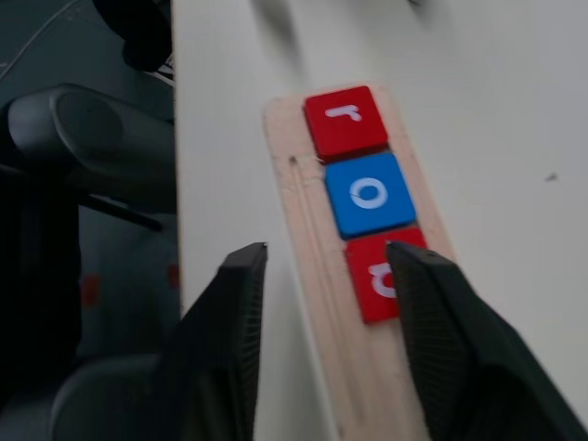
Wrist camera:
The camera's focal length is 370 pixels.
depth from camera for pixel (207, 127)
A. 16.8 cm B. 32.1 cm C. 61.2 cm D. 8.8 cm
A
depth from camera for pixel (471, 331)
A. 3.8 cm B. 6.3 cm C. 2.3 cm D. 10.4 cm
B
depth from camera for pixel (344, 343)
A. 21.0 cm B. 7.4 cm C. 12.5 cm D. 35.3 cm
C
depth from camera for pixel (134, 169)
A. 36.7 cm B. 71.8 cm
A
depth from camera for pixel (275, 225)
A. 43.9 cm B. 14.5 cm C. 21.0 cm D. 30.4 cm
B
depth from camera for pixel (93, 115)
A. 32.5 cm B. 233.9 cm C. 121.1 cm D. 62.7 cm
A
